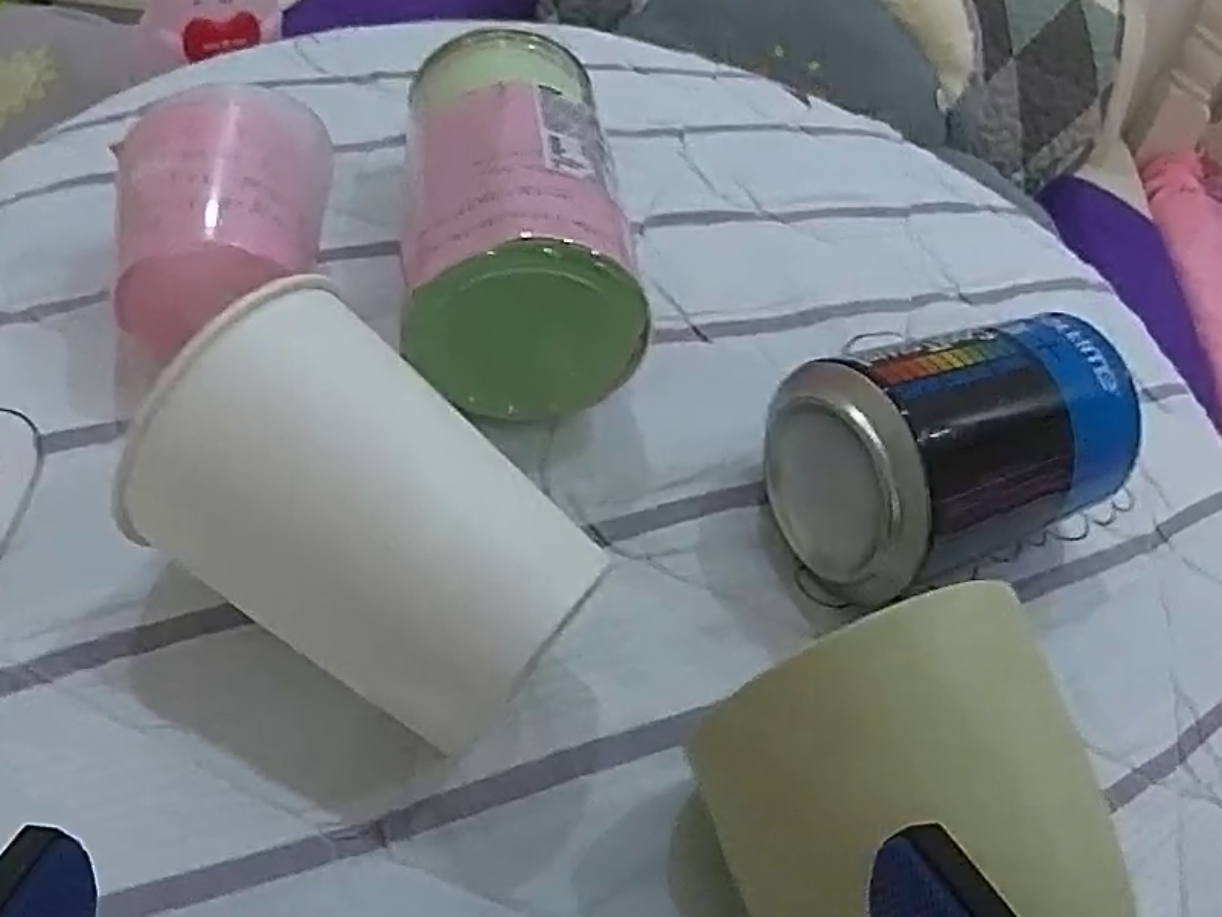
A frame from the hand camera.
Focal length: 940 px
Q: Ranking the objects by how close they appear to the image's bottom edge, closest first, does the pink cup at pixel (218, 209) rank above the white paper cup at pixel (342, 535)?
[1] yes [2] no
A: [2]
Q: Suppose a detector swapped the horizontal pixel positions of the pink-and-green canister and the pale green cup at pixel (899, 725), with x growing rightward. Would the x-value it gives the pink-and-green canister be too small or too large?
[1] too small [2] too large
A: [2]
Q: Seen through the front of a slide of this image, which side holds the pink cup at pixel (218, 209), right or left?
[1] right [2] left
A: [2]
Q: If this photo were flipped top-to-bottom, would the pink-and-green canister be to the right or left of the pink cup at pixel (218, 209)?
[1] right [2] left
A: [1]
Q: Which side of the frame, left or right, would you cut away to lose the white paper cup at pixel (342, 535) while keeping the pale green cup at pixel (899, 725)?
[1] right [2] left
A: [2]
